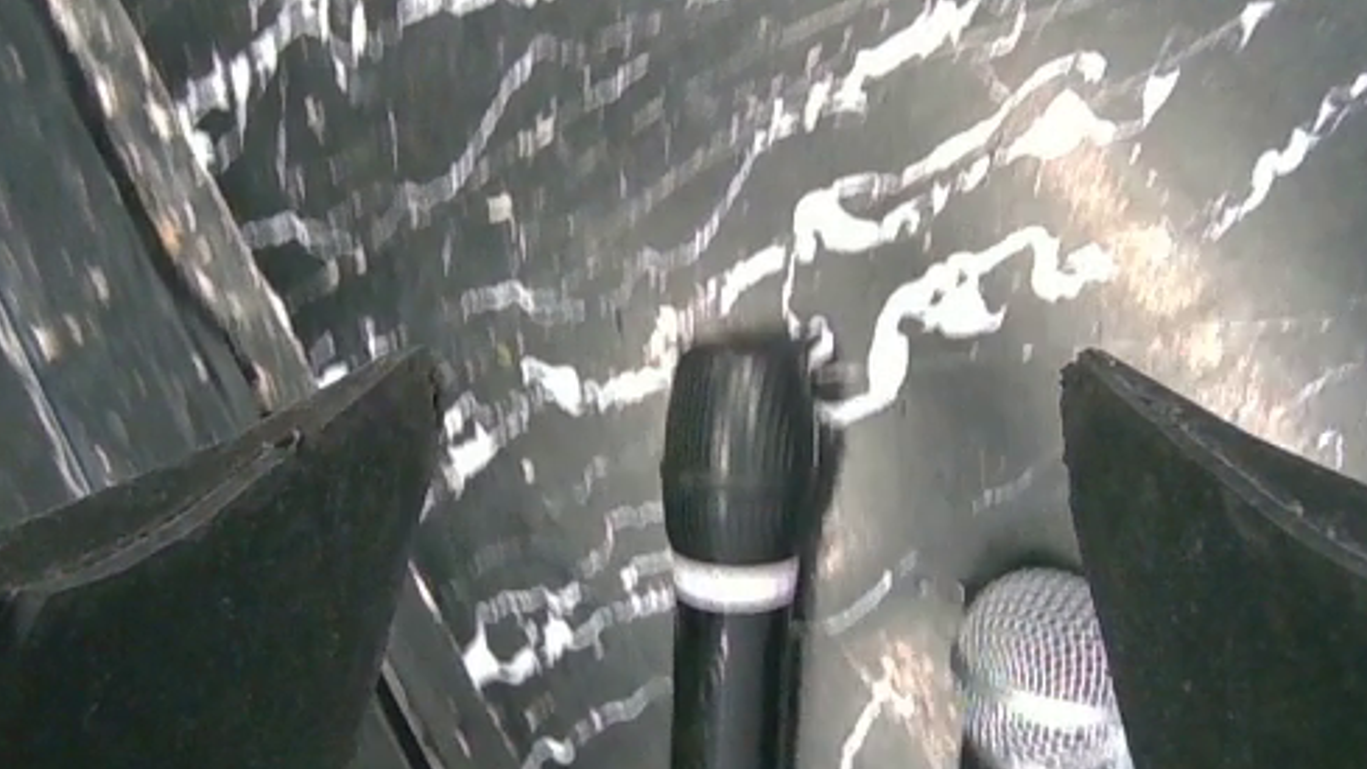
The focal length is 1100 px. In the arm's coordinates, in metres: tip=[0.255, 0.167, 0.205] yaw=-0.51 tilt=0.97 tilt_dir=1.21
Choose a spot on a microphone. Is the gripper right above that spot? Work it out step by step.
Microphone: pixel (739, 451)
Spot straight below the gripper: (886, 350)
Offset right in the picture: about -0.036 m
Offset up in the picture: about -0.027 m
Picture right, in the arm's axes = (cos(yaw), sin(yaw)) = (cos(-0.51), sin(-0.51)) = (0.873, -0.488)
Picture up, in the arm's axes = (-sin(yaw), cos(yaw)) = (0.488, 0.873)
Move = offset right * picture right + offset up * picture up = -0.036 * (0.873, -0.488) + (-0.027) * (0.488, 0.873) = (-0.045, -0.006) m
Goal = tip + move = (0.255, 0.167) + (-0.045, -0.006) = (0.210, 0.161) m
Distance to move = sqrt((-0.045)^2 + (-0.006)^2) = 0.045 m
Lined up (within 0.02 m)? 0.045 >= 0.02, so no
